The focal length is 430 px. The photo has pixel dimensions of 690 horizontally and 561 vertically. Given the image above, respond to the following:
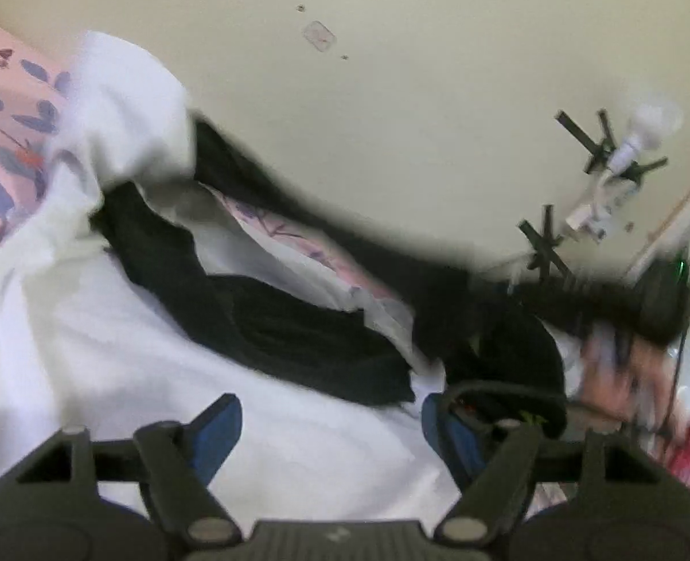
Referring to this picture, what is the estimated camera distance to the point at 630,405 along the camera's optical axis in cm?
26.8

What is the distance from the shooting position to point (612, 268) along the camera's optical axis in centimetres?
74.6

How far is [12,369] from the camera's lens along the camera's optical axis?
0.322ft

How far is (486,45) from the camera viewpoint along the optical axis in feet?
1.53

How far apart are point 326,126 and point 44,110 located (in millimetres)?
310

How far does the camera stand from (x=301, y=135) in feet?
1.56

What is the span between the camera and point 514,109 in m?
0.52

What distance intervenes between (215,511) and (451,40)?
0.54 meters

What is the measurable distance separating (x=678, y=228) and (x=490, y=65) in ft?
1.89

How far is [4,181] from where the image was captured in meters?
0.16

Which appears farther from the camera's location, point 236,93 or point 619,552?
point 236,93

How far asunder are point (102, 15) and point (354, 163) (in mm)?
342

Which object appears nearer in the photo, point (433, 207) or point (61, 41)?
point (61, 41)

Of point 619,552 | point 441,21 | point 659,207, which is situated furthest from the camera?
point 659,207

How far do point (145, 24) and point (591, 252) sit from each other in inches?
30.41

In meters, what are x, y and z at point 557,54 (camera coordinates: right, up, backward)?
(0.298, 0.322, -0.493)

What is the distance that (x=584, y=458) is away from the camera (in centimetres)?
7.5

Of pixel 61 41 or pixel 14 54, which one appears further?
pixel 61 41

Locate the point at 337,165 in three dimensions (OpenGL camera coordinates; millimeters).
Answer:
(-9, 139, -507)

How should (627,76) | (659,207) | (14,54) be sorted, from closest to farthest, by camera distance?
(14,54)
(627,76)
(659,207)

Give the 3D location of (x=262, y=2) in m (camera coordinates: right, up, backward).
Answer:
(-0.084, 0.295, -0.381)

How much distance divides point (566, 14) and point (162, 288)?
613 mm

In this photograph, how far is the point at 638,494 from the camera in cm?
5.9
